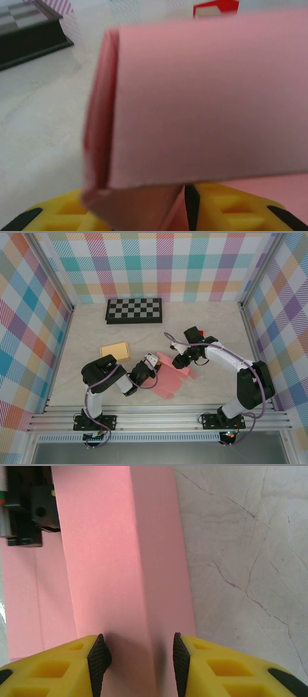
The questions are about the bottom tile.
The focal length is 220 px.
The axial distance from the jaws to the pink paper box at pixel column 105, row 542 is 3 cm.
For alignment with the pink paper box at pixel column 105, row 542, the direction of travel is left.
